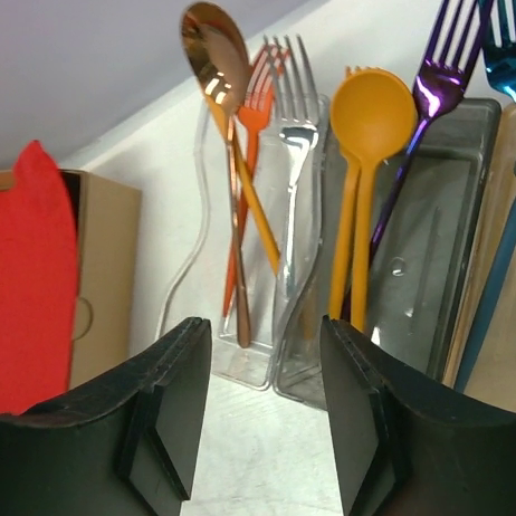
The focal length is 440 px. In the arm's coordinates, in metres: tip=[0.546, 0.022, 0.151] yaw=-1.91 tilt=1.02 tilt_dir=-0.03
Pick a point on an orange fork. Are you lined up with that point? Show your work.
Orange fork: pixel (254, 114)
Spot straight below the gripper: (362, 313)
Gap right in the picture ≈ -0.045 m
Gap up in the picture ≈ 0.113 m
Picture right, in the arm's axes = (cos(yaw), sin(yaw)) = (cos(-1.91), sin(-1.91)) = (-0.333, -0.943)
Picture up, in the arm's axes = (-sin(yaw), cos(yaw)) = (0.943, -0.333)
Move = gap right × picture right + gap up × picture up = -0.045 × (-0.333, -0.943) + 0.113 × (0.943, -0.333) = (0.122, 0.005) m
New position = tip + move = (0.546, 0.022) + (0.122, 0.005) = (0.668, 0.027) m
Length of the move = √(0.122² + 0.005²) = 0.122 m
Lined up (within 0.02 m)? 0.122 ≥ 0.02, so no
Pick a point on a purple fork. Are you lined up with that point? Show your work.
Purple fork: pixel (440, 83)
Spot straight below the gripper: (362, 313)
Gap right in the picture ≈ 0.055 m
Gap up in the picture ≈ 0.108 m
Picture right, in the arm's axes = (cos(yaw), sin(yaw)) = (cos(-1.91), sin(-1.91)) = (-0.333, -0.943)
Picture up, in the arm's axes = (-sin(yaw), cos(yaw)) = (0.943, -0.333)
Move = gap right × picture right + gap up × picture up = 0.055 × (-0.333, -0.943) + 0.108 × (0.943, -0.333) = (0.084, -0.088) m
New position = tip + move = (0.546, 0.022) + (0.084, -0.088) = (0.630, -0.066) m
Length of the move = √(0.084² + (-0.088)²) = 0.122 m
Lined up (within 0.02 m)? 0.122 ≥ 0.02, so no
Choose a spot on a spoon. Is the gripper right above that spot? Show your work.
Spoon: pixel (373, 116)
Spot straight below the gripper: (362, 313)
Gap right in the picture ≈ 0.023 m
Gap up in the picture ≈ 0.099 m
Picture right, in the arm's axes = (cos(yaw), sin(yaw)) = (cos(-1.91), sin(-1.91)) = (-0.333, -0.943)
Picture up, in the arm's axes = (-sin(yaw), cos(yaw)) = (0.943, -0.333)
Move = gap right × picture right + gap up × picture up = 0.023 × (-0.333, -0.943) + 0.099 × (0.943, -0.333) = (0.086, -0.055) m
New position = tip + move = (0.546, 0.022) + (0.086, -0.055) = (0.632, -0.033) m
Length of the move = √(0.086² + (-0.055)²) = 0.102 m
Lined up (within 0.02 m)? 0.102 ≥ 0.02, so no
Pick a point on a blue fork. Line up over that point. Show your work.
Blue fork: pixel (512, 61)
Spot straight below the gripper: (362, 313)
Gap right in the picture ≈ 0.084 m
Gap up in the picture ≈ 0.109 m
Picture right, in the arm's axes = (cos(yaw), sin(yaw)) = (cos(-1.91), sin(-1.91)) = (-0.333, -0.943)
Picture up, in the arm's axes = (-sin(yaw), cos(yaw)) = (0.943, -0.333)
Move = gap right × picture right + gap up × picture up = 0.084 × (-0.333, -0.943) + 0.109 × (0.943, -0.333) = (0.075, -0.116) m
New position = tip + move = (0.546, 0.022) + (0.075, -0.116) = (0.621, -0.094) m
Length of the move = √(0.075² + (-0.116)²) = 0.138 m
Already lined up (within 0.02 m)? 0.138 ≥ 0.02, so no
